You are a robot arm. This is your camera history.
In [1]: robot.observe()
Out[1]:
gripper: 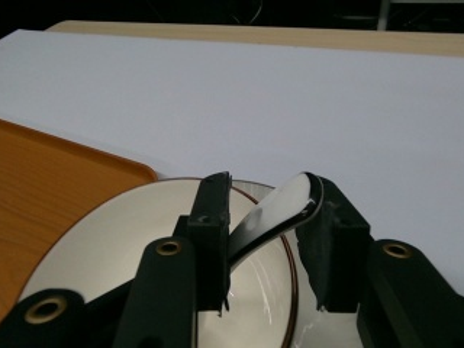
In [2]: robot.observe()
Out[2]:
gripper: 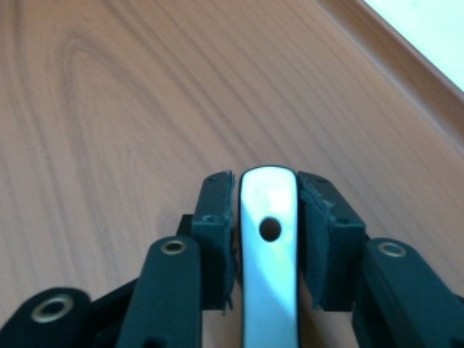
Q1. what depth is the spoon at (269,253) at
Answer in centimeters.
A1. 7.9cm

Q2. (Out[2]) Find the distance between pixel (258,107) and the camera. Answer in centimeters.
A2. 13.2cm

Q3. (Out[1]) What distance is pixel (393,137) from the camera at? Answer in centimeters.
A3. 25.1cm

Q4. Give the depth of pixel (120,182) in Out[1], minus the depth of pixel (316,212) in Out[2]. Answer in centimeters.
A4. 19.5cm

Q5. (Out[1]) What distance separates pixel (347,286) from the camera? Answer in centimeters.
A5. 7.6cm

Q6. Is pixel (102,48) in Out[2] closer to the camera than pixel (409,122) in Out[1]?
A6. Yes

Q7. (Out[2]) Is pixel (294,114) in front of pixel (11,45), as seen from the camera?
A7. Yes

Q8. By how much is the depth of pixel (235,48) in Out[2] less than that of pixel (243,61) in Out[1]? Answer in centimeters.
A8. 23.4cm

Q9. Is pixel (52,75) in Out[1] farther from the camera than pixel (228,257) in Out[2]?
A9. Yes

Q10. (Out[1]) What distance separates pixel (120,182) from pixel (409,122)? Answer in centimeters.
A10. 24.8cm

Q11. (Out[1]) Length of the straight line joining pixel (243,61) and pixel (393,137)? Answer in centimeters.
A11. 20.4cm

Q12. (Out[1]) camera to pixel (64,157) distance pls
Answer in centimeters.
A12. 31.3cm

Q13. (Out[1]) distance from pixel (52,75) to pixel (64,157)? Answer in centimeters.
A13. 22.2cm

